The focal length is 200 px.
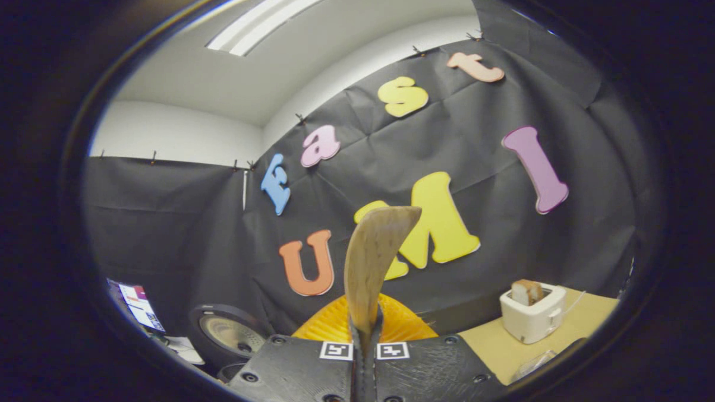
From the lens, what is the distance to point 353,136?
83.0 cm

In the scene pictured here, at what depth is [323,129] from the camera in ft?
3.068

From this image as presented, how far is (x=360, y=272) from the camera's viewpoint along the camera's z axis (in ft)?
0.289

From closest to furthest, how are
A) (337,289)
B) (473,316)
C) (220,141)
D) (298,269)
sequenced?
(473,316)
(337,289)
(298,269)
(220,141)

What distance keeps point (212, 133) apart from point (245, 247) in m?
1.439

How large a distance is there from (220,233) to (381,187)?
1.050m

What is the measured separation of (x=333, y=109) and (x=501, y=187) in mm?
889

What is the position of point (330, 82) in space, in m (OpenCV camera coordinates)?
(-0.228, -1.116, 1.333)

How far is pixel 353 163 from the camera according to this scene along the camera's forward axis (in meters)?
0.795

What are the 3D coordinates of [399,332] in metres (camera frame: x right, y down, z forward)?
(0.022, 0.077, 0.078)

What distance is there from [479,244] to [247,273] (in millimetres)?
1234

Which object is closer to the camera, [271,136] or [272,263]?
[272,263]

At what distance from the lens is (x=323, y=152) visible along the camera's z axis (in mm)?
902

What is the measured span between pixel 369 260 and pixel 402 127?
729 millimetres

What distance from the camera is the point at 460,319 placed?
0.473m

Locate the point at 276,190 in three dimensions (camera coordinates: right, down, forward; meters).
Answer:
(-0.468, -0.079, 1.062)

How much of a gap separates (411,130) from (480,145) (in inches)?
10.33

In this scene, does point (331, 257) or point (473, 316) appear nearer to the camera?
point (473, 316)

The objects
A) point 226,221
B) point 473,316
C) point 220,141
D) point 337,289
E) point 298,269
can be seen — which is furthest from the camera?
point 220,141

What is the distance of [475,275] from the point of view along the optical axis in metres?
0.486

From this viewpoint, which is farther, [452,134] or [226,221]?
[226,221]

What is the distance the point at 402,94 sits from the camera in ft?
2.381

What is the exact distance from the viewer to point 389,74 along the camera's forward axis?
785 mm
